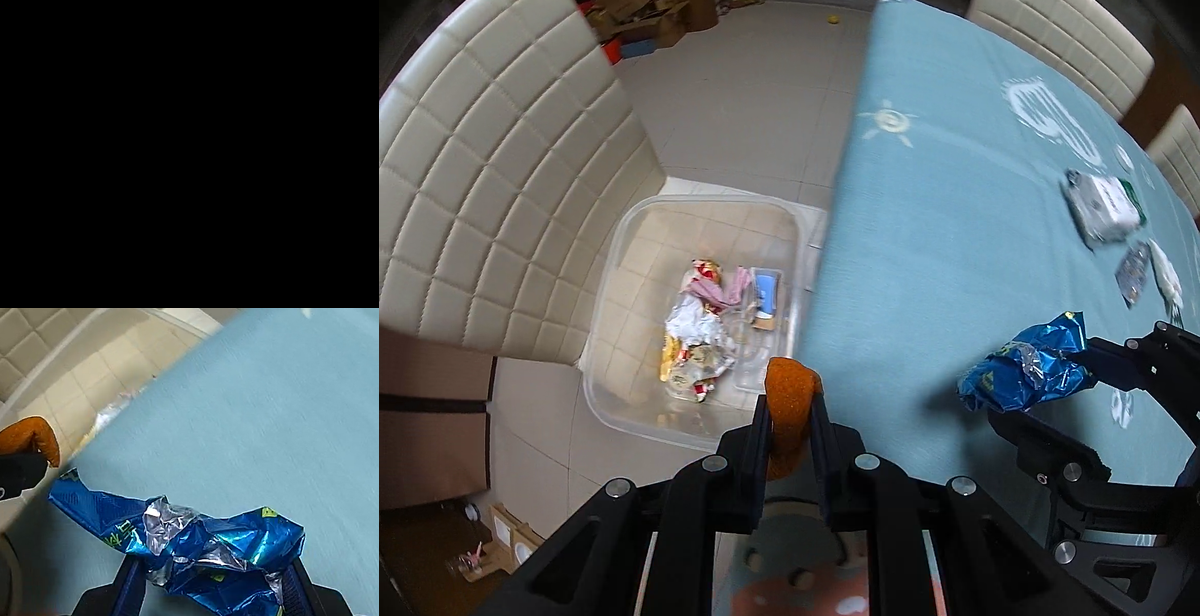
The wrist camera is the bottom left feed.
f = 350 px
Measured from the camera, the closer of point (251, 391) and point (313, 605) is point (313, 605).
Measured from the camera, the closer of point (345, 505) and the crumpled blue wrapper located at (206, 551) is the crumpled blue wrapper located at (206, 551).
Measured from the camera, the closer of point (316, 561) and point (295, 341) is point (316, 561).
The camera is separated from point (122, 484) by 7.0in.
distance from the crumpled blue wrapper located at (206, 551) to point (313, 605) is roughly 1.4in
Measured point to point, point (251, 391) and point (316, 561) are 3.7in apart.
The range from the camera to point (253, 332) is 7.7in.
